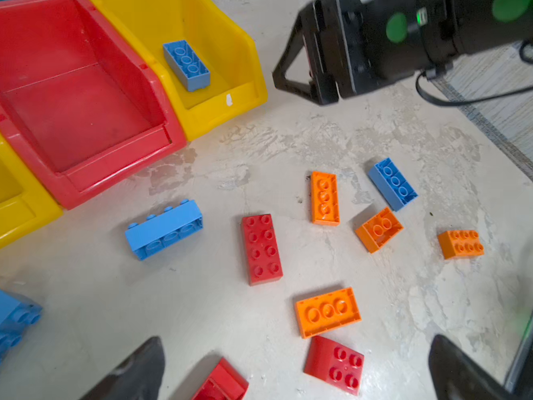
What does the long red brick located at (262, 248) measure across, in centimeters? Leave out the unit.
3
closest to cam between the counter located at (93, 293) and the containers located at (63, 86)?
counter
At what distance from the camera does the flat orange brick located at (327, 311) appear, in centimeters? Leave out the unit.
27
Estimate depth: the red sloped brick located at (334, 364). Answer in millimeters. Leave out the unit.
243
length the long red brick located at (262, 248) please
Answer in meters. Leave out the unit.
0.06
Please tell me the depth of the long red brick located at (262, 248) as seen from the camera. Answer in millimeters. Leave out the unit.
271
